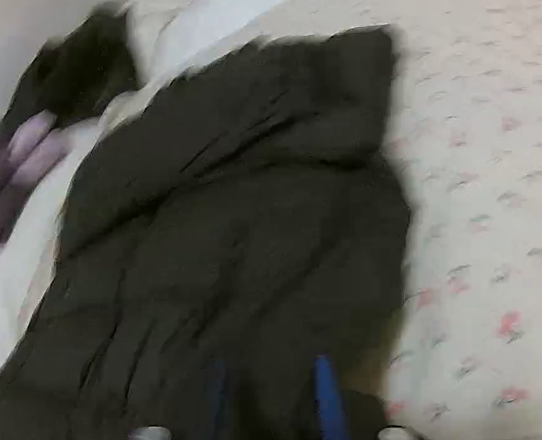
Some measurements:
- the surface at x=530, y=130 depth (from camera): 26.5 cm.
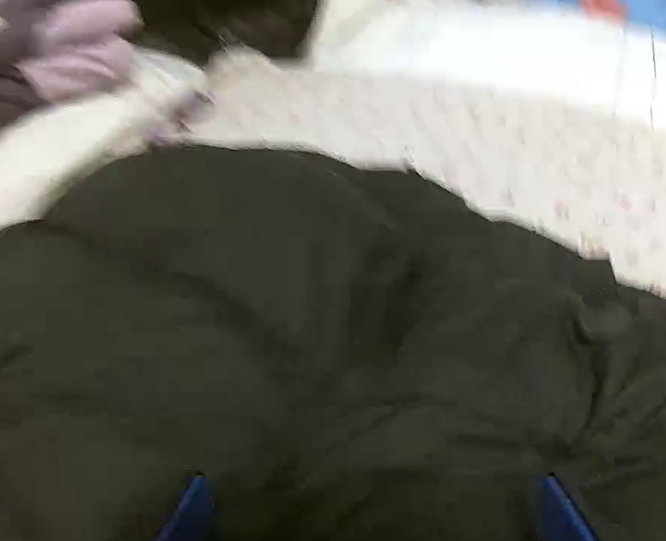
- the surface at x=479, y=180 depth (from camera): 38.8 cm.
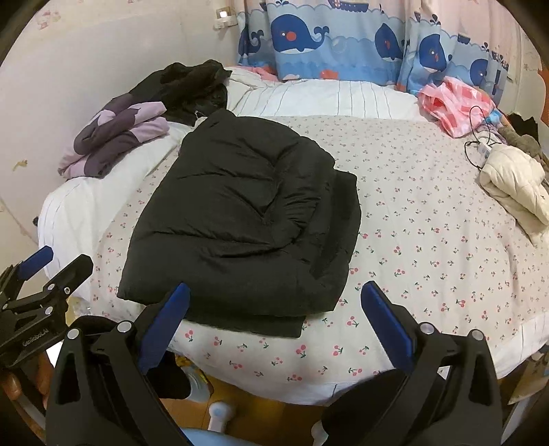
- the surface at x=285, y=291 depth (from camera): 18.5 cm.
